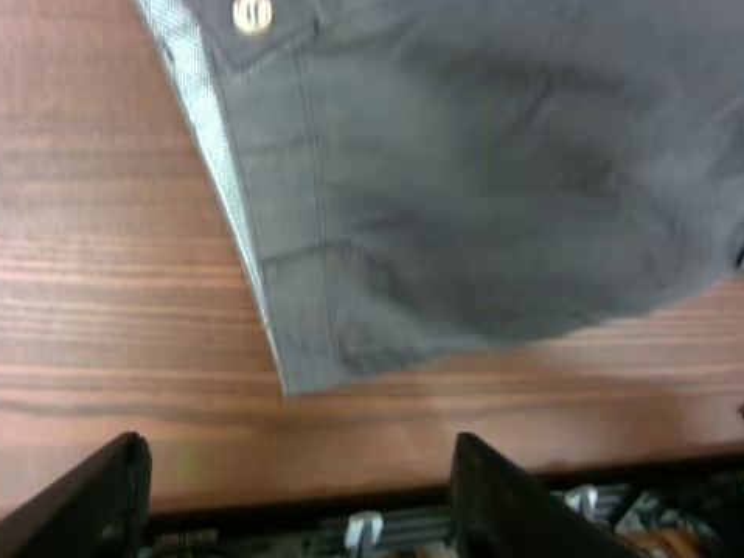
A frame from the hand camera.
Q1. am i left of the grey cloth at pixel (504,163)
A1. yes

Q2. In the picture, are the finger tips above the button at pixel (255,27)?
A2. no

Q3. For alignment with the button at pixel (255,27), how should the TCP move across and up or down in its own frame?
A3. 0.019 m left, 0.075 m up

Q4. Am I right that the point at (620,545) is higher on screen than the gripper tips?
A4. no

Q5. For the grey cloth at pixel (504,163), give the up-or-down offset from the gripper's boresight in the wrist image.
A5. 0.011 m up

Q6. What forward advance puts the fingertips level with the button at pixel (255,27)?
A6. 0.161 m

